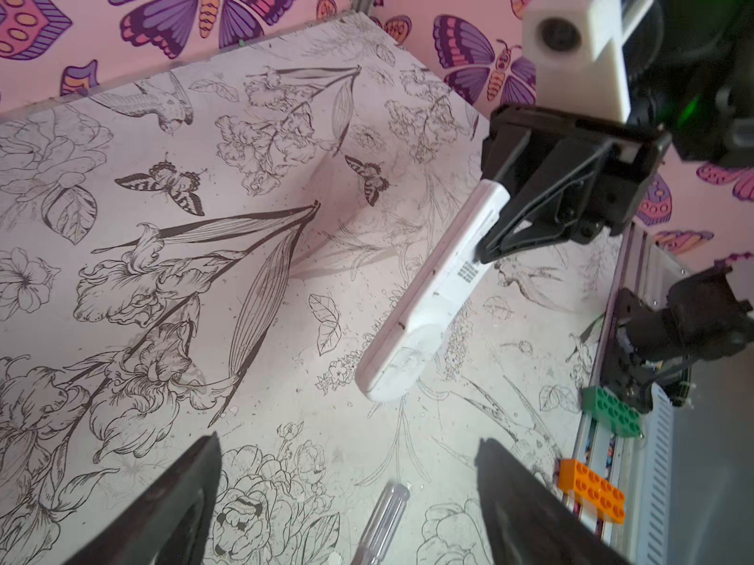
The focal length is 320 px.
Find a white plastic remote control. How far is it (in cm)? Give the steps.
Location: (406, 342)
Endpoints: (369, 398), (507, 192)
Size in pixels = sqrt((507 - 369)^2 + (398 - 192)^2) = 248 px
True size: about 14.2 cm
Depth = focal length * true size / size in pixels = 320 * 14.2 / 248 = 18.3 cm
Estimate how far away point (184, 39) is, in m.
0.476
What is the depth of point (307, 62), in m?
0.557
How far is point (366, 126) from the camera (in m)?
0.530
